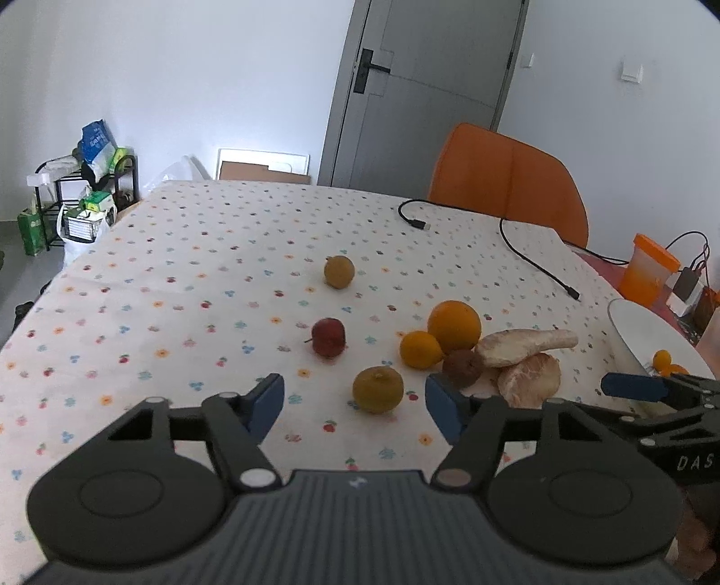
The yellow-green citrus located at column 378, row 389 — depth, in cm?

around 16.8 centimeters

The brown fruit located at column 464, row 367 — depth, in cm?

around 19.4 centimeters

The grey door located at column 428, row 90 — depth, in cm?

around 137.0 centimeters

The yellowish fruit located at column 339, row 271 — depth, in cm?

around 26.1 centimeters

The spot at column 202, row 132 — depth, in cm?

around 134.6 centimeters

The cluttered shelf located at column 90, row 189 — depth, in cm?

around 117.7 centimeters

